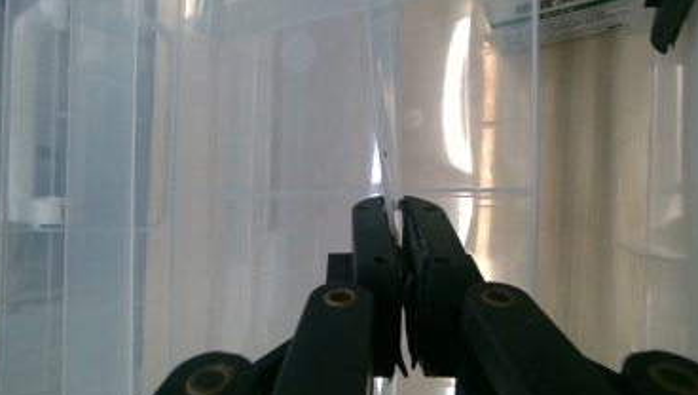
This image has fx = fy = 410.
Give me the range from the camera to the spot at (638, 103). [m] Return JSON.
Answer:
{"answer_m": 0.235}
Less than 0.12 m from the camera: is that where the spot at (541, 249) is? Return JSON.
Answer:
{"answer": false}
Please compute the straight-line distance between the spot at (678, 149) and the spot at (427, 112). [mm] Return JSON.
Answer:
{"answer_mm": 144}
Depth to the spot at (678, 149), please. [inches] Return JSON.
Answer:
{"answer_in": 8.9}
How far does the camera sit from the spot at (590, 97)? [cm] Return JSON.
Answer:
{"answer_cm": 24.7}
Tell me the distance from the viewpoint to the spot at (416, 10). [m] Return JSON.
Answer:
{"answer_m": 0.284}
